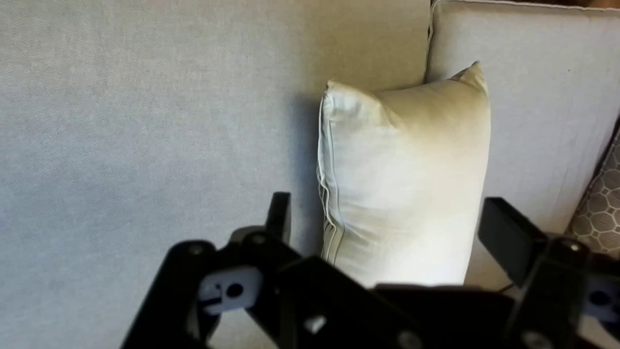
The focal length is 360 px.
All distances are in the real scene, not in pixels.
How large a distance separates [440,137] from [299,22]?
0.204 metres

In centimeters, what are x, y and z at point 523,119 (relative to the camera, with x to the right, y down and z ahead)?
(38.9, -10.3, 65.8)

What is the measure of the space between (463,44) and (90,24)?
1.572 ft

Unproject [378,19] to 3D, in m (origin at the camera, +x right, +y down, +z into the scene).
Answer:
(0.083, -0.201, 0.457)

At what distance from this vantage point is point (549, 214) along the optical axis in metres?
0.806

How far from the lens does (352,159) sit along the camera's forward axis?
360mm

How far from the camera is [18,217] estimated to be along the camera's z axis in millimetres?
319

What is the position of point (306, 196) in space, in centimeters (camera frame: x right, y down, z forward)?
(-0.9, 2.7, 46.6)

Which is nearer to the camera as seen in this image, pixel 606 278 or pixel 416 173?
pixel 606 278

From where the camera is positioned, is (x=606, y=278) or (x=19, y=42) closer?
(x=606, y=278)

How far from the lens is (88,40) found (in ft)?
1.027

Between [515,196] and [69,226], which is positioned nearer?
[69,226]

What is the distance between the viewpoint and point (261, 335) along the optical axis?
1.600 feet

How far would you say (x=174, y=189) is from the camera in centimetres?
37.9

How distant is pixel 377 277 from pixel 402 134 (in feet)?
0.549

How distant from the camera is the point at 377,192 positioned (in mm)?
373

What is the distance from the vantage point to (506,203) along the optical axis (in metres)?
0.147

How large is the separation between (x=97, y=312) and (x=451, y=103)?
44.2cm

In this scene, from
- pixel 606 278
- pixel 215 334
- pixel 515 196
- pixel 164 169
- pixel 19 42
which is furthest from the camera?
pixel 515 196

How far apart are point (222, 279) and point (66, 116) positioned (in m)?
0.294

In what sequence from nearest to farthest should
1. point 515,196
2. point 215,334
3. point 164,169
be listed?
1. point 164,169
2. point 215,334
3. point 515,196

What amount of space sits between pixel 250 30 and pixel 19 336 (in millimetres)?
381

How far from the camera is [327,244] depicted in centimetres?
43.1
